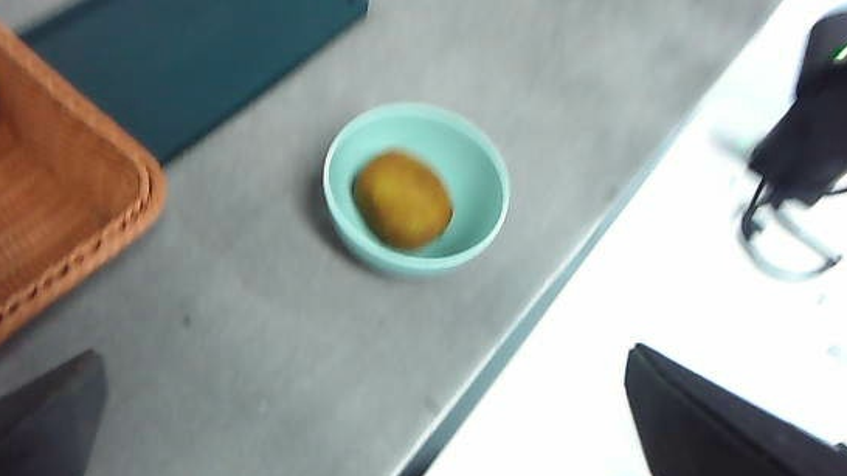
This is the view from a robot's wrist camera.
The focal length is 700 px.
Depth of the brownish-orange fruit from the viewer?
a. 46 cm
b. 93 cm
a
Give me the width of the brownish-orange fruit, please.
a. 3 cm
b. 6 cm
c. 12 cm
b
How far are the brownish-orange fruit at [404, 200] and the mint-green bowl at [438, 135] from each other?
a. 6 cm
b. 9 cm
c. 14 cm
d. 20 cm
a
